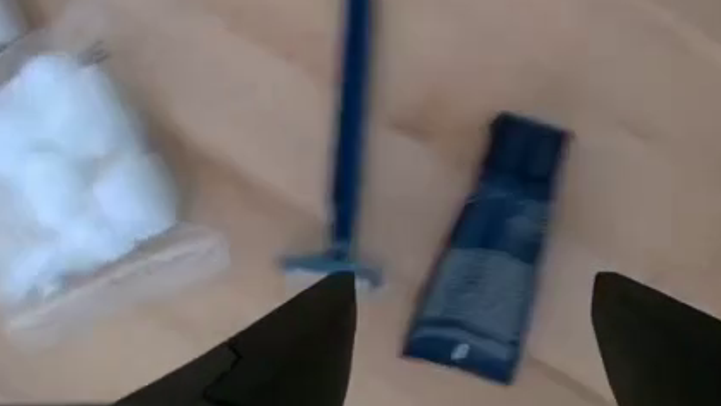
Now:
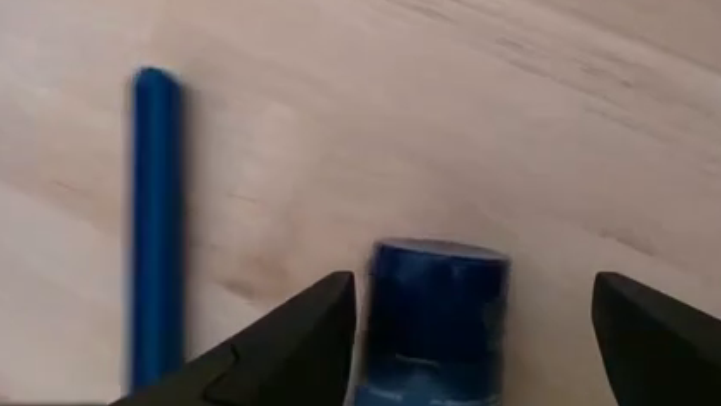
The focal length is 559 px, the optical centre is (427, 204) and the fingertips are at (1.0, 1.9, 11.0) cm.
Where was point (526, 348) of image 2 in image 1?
[564, 185]
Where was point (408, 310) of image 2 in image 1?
[510, 151]
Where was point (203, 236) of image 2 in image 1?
[381, 94]
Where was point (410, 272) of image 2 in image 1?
[514, 131]
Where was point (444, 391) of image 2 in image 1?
[527, 196]
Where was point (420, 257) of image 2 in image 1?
[521, 123]
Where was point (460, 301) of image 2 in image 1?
[541, 151]
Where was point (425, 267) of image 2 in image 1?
[522, 129]
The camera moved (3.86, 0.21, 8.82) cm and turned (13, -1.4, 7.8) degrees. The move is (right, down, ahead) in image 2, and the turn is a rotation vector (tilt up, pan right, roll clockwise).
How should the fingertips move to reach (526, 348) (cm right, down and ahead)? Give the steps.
Match in image 1: (564, 185)
Lens distortion: small
Corrected for the turn = (564, 185) rotated by (-13, 1.4, -7.8) degrees = (586, 293)
Disparity in x = 586 − 526 = 60 px
Pixels from centre = 586 − 427 = 159 px
Depth = (focal length × move right − pixels from centre × move ahead) / disparity = (559 × 3.86 − 159 × 8.82) / 60 = (2157.74 − 1402.38) / 60 = 755.36 / 60 = 12.6 cm
Right of the camera = (x − centre x) × depth / focal length = (526 − 427) × 12.6 / 559 = 2.2 cm
Down from the camera = (y − centre y) × depth / focal length = (348 − 204) × 12.6 / 559 = 3.2 cm
From the fingertips = (right, down, depth) − fingertips = (2.2, 3.2, 12.6) − (1.0, 1.9, 11.0) = (1.2, 1.3, 1.6) cm
Between the fingers? no
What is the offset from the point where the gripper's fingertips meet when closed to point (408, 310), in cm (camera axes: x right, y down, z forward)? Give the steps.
Match in image 1: (510, 151)
Lens distortion: small
Corrected for the turn = (510, 151) rotated by (-13, 1.4, -7.8) degrees = (525, 266)
Disparity in x = 525 − 408 = 117 px
Pixels from centre = 525 − 427 = 98 px
Depth = (focal length × move right − pixels from centre × move ahead) / disparity = (559 × 3.86 − 98 × 8.82) / 117 = (2157.74 − 864.36) / 117 = 1293.38 / 117 = 11.1 cm
Right of the camera = (x − centre x) × depth / focal length = (408 − 427) × 11.1 / 559 = -0.4 cm
Down from the camera = (y − centre y) × depth / focal length = (310 − 204) × 11.1 / 559 = 2.1 cm
From the fingertips = (right, down, depth) − fingertips = (-0.4, 2.1, 11.1) − (1.0, 1.9, 11.0) = (-1.4, 0.2, 0.1) cm
Between the fingers? yes
